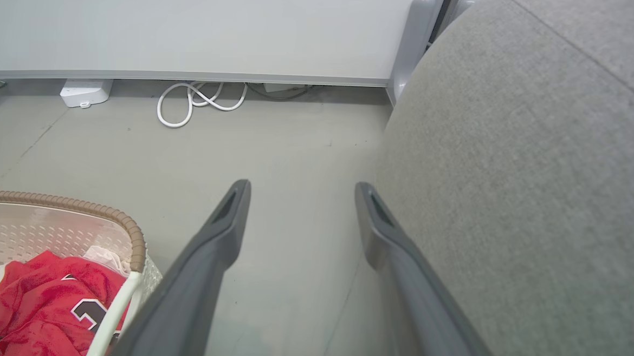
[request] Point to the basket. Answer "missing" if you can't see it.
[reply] <128, 226>
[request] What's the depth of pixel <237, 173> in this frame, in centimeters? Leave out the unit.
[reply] 47.9
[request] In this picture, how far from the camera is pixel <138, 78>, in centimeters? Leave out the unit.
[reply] 54.0
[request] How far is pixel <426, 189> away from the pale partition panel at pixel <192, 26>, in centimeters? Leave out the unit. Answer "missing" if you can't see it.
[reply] 50.1
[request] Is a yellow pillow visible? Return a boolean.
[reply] false
